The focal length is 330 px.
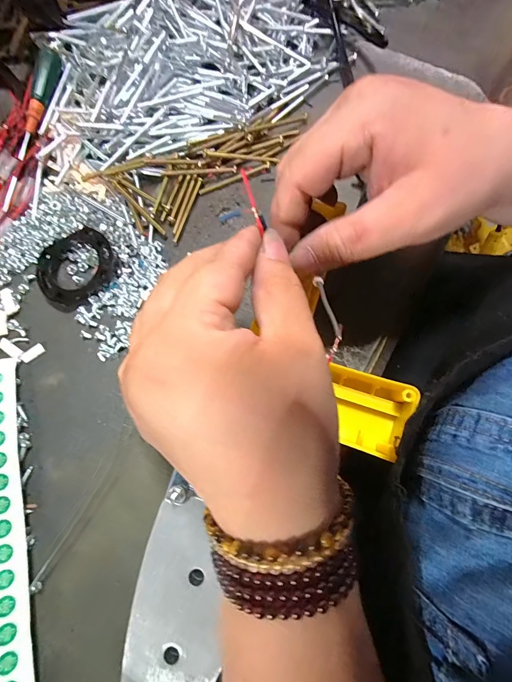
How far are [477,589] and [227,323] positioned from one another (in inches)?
5.26

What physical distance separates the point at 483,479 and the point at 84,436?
21.7cm

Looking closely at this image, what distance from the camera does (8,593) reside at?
0.594 ft

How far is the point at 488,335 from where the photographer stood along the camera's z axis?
9.41 inches

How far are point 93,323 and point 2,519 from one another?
0.128 metres

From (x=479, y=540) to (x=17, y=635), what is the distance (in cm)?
23.7

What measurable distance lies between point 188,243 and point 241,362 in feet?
0.535

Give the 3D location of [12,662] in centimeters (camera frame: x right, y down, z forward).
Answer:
(-12.9, 17.0, 17.3)

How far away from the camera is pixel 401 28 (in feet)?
0.949

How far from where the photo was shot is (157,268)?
236mm

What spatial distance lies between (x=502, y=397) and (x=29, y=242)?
313 millimetres

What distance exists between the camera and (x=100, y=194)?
25.2cm

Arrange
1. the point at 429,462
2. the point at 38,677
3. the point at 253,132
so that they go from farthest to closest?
1. the point at 253,132
2. the point at 38,677
3. the point at 429,462

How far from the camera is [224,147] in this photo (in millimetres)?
255

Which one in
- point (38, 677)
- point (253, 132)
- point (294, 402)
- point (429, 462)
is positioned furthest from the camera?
point (253, 132)

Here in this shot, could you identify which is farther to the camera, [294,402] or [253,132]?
[253,132]

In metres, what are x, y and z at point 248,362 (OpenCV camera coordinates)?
(-0.002, 0.007, 0.102)

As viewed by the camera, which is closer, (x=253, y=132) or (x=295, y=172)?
(x=295, y=172)

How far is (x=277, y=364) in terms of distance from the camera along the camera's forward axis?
107 millimetres

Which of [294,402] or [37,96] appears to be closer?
[294,402]

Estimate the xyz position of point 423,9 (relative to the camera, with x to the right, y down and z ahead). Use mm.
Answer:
(151, -299, 296)

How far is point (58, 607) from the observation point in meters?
0.186

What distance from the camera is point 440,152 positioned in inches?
5.03
